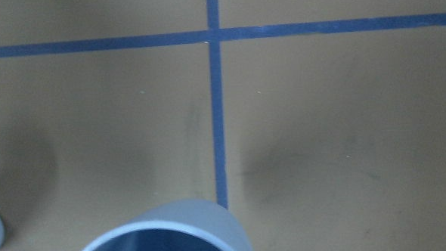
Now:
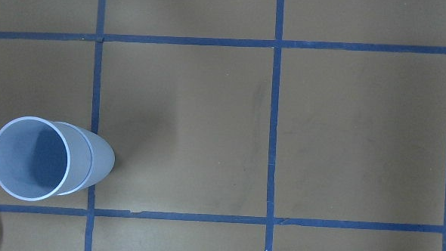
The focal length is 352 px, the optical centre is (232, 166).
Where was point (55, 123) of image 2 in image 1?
out of view
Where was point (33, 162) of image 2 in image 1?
out of view
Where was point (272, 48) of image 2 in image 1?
[206, 44]
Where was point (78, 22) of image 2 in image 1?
out of view
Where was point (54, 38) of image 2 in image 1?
out of view
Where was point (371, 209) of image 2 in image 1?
out of view
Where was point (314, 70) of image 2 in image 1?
[274, 72]
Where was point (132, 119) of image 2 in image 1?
[20, 170]
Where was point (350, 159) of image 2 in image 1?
[343, 207]
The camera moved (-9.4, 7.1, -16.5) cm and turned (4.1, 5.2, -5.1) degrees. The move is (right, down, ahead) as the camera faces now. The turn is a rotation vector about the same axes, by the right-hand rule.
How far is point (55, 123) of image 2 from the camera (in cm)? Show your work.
Match in image 1: out of view, so can't triangulate
Depth ≈ 34.7 cm
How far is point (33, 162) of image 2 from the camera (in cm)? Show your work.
Match in image 1: out of view, so can't triangulate
Depth ≈ 39.5 cm
